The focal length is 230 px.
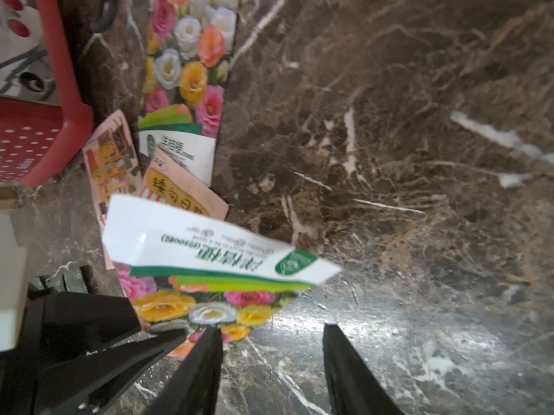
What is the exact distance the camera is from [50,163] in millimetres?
328

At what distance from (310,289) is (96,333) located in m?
0.163

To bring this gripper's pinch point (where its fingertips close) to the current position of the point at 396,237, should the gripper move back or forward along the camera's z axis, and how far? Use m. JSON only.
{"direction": "forward", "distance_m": 0.053}

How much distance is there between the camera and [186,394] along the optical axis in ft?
0.202

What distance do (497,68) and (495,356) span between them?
0.142 m

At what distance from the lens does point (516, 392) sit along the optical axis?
0.131 metres

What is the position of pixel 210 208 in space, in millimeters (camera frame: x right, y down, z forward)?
(-65, 1, 226)

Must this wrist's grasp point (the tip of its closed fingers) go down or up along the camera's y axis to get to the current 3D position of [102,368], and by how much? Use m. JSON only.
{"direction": "down", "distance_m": 0.040}

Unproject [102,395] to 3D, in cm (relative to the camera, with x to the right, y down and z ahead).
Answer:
(-11.9, 12.0, 15.6)

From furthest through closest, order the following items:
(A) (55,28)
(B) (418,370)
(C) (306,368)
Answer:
(A) (55,28), (C) (306,368), (B) (418,370)

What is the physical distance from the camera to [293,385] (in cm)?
20.8

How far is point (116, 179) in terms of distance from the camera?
29.0 cm

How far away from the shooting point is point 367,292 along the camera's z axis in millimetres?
162

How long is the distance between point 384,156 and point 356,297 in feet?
0.301

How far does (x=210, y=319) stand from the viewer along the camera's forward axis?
0.157m

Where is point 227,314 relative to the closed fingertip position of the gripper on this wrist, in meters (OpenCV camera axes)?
(-0.030, 0.014, 0.055)

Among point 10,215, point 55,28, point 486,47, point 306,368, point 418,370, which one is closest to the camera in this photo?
point 486,47

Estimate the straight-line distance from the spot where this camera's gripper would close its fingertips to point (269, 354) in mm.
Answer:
144

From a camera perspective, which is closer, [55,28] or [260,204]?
[260,204]

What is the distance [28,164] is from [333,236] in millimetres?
435

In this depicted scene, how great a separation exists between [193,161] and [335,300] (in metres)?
0.173

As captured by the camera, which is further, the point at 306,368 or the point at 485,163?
the point at 306,368

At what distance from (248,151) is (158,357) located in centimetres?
16.3

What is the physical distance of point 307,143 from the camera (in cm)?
16.8

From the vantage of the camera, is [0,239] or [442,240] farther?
[0,239]

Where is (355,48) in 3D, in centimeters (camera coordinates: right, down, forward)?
(4.8, -9.2, 14.5)

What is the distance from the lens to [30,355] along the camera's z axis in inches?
5.10
